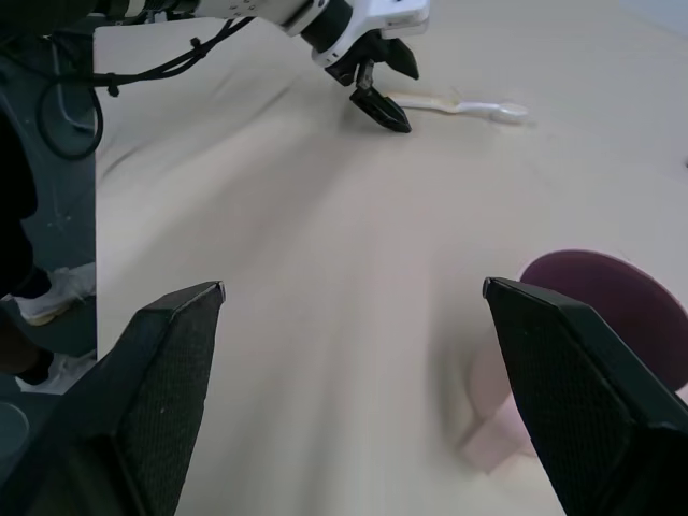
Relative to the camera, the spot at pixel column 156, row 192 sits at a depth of 0.388 metres.
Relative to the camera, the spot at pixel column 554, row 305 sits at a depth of 0.075 metres.
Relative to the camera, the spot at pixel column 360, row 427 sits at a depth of 0.249 metres.
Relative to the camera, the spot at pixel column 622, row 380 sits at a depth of 0.060 metres.
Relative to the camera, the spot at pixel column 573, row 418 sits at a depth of 0.067 metres.
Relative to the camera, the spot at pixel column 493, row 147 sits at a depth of 0.432 metres.
